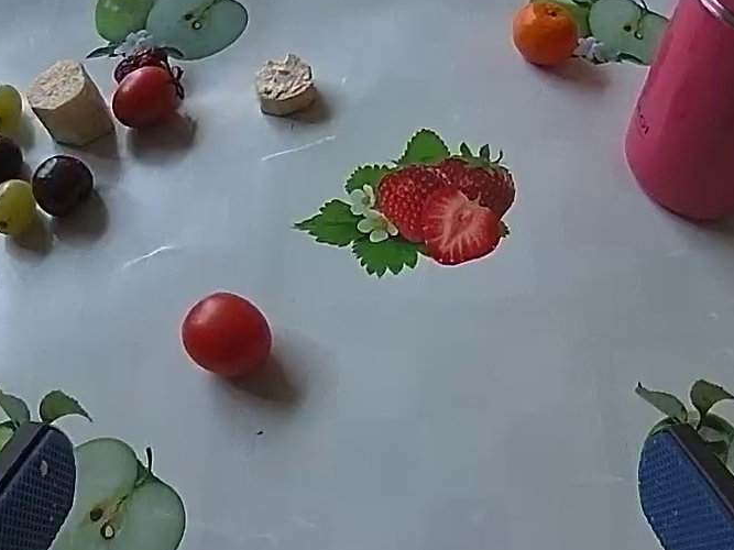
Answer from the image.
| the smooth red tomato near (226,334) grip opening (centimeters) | 3.4 |
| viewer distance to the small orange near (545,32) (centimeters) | 33.3 |
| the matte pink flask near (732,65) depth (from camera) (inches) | 8.9 |
